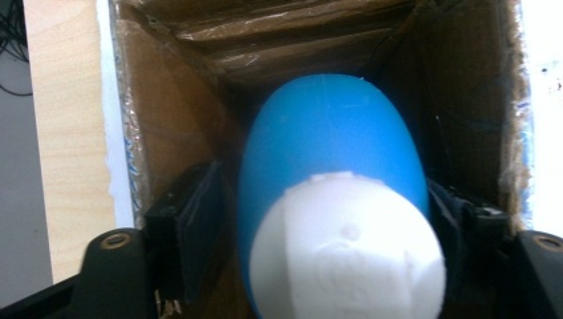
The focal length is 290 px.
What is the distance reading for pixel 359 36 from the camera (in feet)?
0.424

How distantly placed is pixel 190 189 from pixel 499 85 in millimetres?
84

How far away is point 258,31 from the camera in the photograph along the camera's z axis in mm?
117

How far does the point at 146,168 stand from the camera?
79 millimetres

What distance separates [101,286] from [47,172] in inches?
12.10

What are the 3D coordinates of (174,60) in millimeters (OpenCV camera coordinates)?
(-40, -37, 108)

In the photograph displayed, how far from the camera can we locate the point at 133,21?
0.284 ft

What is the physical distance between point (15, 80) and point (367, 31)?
134.2 centimetres

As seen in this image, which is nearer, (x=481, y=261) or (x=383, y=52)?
(x=481, y=261)

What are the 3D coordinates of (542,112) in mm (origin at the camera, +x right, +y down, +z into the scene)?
(205, -37, 225)

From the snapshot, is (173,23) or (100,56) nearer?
(173,23)

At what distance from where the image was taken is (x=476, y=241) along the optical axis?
64 millimetres

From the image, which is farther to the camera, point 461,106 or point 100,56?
point 100,56

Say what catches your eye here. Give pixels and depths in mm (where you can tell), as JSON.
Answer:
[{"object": "white cap", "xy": [348, 250]}, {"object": "blue bottle", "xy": [332, 153]}, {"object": "box", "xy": [199, 100], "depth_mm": 126}]

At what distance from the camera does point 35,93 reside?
0.289 meters

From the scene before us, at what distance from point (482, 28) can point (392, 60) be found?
0.219 feet

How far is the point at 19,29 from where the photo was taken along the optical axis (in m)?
0.984

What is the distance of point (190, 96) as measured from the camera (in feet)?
0.386
